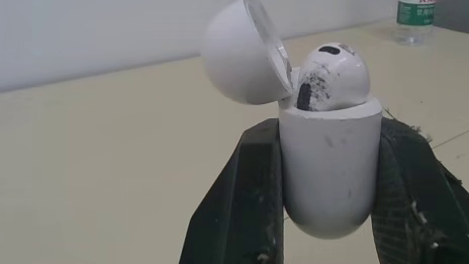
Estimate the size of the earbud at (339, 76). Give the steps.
Real span ≈ 1.3 cm
Edge pixels: (299, 76), (368, 76)
Span in pixels = 368 - 299 = 69 px
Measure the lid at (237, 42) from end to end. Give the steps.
Real span ≈ 1.9 cm
Edge pixels: (223, 10), (264, 102)
Span in pixels = √((264 - 223)² + (102 - 10)²) = 101 px
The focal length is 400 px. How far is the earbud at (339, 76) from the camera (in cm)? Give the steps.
Distance = focal length × real span / span in pixels = 400 × 1.3 / 69 = 7.5 cm
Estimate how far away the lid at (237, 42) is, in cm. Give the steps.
Distance = focal length × real span / span in pixels = 400 × 1.9 / 101 = 7.5 cm
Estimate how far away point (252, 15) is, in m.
0.073
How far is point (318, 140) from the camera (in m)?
0.074
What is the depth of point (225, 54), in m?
0.072
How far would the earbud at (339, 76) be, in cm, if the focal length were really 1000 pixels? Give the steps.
Distance = focal length × real span / span in pixels = 1000 × 1.3 / 69 = 18.8 cm
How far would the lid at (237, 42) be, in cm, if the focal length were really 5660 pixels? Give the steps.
Distance = focal length × real span / span in pixels = 5660 × 1.9 / 101 = 106.5 cm
